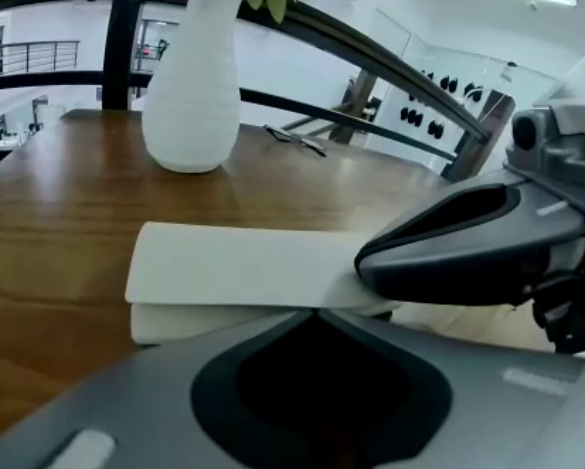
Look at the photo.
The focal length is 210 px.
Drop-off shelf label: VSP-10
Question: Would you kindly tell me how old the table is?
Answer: Sorry, I can't tell its age from a photo.

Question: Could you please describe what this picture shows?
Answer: Grey and black gripper parts are close to a white object on a brown wooden table, with a white vase and a pair of glasses further back.

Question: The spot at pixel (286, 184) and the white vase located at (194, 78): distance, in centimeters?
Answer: about 15 cm

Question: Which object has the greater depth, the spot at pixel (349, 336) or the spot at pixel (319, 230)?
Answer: the spot at pixel (319, 230)

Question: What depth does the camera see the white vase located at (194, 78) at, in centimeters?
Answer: about 15 cm

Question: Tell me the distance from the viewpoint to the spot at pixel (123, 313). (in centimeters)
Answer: about 10 cm

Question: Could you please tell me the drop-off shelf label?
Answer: It's VSP-10.

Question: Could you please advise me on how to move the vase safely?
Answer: Please grip it gently around its body and keep it upright so it doesn't tip or break.

